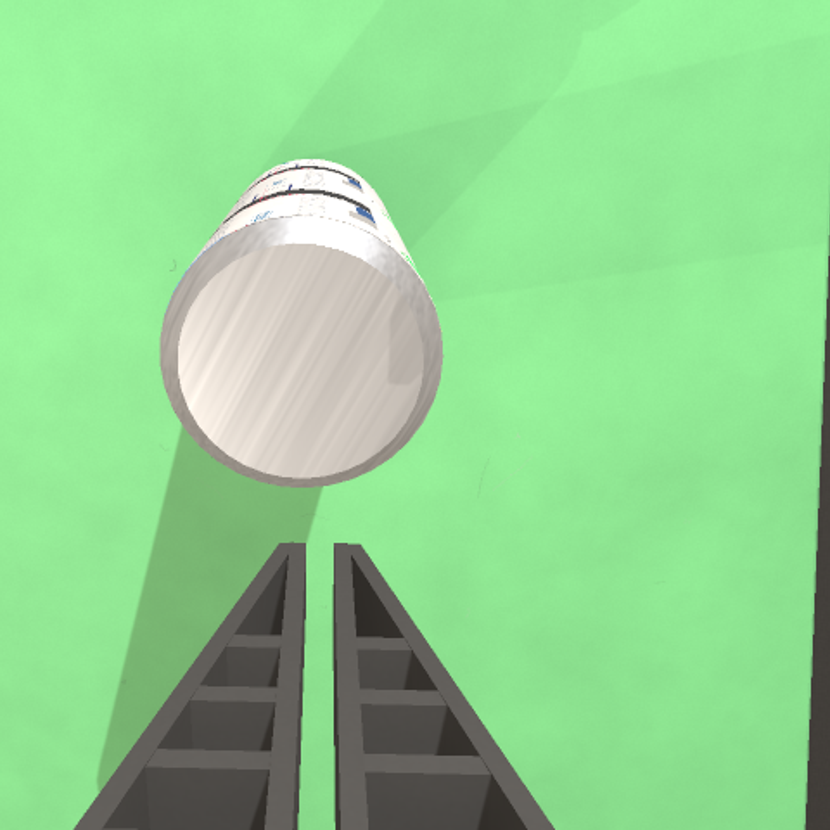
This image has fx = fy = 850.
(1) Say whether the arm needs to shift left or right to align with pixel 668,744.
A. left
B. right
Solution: B
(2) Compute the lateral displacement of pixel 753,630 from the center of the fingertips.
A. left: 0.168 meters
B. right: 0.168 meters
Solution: B
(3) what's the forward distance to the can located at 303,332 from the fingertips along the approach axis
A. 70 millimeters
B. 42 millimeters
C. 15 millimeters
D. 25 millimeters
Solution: B
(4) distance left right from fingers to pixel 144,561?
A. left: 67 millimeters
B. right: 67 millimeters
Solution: A
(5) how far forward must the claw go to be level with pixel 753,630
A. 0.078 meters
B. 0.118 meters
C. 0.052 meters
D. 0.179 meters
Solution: D
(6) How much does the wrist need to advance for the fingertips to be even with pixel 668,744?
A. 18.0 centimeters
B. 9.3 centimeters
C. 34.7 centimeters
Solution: A
